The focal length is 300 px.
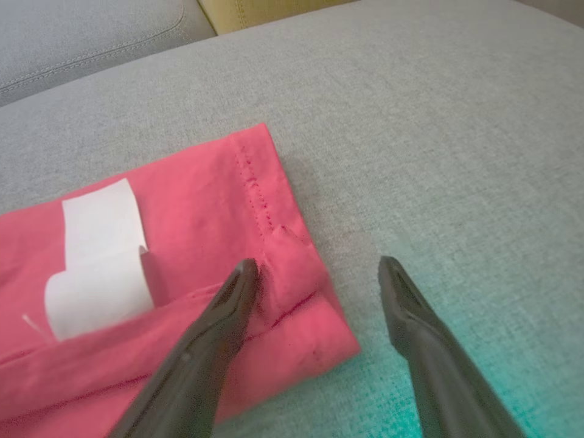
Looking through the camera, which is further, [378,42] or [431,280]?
[378,42]

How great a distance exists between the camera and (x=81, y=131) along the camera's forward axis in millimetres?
191

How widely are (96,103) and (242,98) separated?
4.18 inches

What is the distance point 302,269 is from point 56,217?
0.358ft

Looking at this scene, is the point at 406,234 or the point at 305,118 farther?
the point at 305,118

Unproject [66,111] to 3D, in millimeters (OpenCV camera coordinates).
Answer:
(-153, -72, 215)

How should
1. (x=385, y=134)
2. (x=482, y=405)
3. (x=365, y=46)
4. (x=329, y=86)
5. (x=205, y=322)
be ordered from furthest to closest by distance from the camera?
(x=365, y=46) > (x=329, y=86) > (x=385, y=134) > (x=205, y=322) > (x=482, y=405)

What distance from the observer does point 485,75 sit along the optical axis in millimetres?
178

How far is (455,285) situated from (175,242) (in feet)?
0.34

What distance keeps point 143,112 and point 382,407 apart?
0.663 feet

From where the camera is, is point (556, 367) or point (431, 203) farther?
point (431, 203)

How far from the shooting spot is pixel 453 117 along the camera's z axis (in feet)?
0.51

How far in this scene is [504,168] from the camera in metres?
0.13

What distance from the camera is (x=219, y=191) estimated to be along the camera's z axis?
0.407ft

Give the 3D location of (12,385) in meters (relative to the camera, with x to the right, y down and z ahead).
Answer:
(-0.083, 0.049, 0.087)

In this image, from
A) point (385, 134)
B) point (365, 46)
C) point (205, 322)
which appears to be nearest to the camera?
point (205, 322)

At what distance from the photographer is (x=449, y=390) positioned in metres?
0.06

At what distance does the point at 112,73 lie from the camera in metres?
0.26

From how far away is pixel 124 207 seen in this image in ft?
0.41

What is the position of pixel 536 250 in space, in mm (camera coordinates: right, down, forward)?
(93, 12, 105)

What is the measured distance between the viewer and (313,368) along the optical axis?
8.6 cm

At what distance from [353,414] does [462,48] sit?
0.23 m

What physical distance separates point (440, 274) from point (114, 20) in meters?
0.52
